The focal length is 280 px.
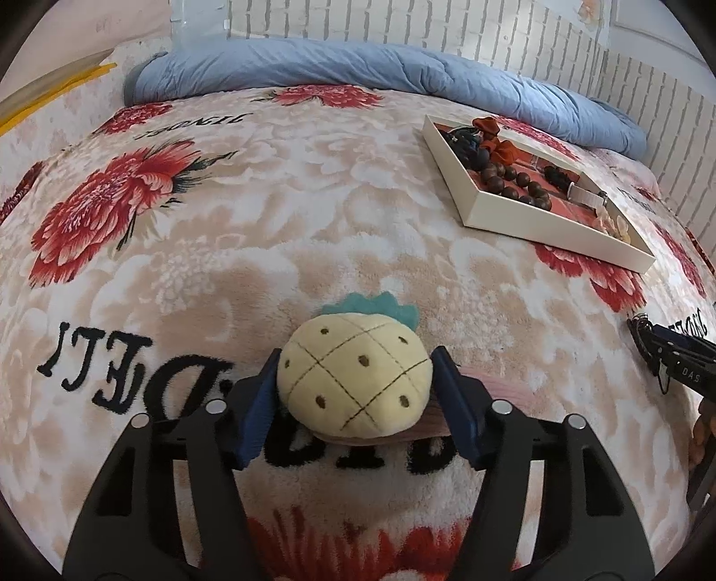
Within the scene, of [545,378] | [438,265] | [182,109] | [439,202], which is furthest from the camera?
[182,109]

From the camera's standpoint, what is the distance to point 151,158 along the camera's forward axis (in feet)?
0.86

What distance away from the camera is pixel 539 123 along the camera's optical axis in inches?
25.56

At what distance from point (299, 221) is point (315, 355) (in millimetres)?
127

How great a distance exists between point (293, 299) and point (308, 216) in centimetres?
7.6

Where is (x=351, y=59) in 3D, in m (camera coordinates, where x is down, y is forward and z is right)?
(-0.607, 0.562, -0.016)

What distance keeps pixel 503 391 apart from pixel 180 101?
3.099ft

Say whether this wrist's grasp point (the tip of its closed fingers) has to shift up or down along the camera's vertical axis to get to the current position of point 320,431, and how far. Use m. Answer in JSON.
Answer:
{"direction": "down", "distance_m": 0.017}

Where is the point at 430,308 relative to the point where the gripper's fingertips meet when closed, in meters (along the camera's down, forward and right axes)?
(-0.021, 0.028, 0.043)

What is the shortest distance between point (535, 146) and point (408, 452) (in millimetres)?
650

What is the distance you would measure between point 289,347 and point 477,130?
1.209ft

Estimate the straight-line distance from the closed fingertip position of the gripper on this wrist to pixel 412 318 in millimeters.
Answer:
33

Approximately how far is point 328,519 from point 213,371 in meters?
0.09

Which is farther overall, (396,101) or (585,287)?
(396,101)

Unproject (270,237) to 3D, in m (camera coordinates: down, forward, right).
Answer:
(-0.033, 0.182, -0.060)

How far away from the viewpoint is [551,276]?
19.5cm

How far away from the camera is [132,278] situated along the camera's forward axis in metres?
0.14

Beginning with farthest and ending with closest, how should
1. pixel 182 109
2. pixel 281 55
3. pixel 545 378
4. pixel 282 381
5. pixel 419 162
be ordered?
1. pixel 281 55
2. pixel 182 109
3. pixel 419 162
4. pixel 545 378
5. pixel 282 381

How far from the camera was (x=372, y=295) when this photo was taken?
15.9cm

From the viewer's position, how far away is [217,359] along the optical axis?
0.12 metres

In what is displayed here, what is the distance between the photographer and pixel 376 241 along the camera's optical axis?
18.9 centimetres

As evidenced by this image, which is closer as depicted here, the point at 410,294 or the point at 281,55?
the point at 410,294

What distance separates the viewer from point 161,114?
1.553 feet

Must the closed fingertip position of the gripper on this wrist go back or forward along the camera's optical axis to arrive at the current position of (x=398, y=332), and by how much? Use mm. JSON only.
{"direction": "back", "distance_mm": 28}

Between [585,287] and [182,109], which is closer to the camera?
[585,287]

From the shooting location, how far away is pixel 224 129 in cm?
33.3

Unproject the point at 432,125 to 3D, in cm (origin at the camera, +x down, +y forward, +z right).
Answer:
(-20.5, 30.4, 9.6)
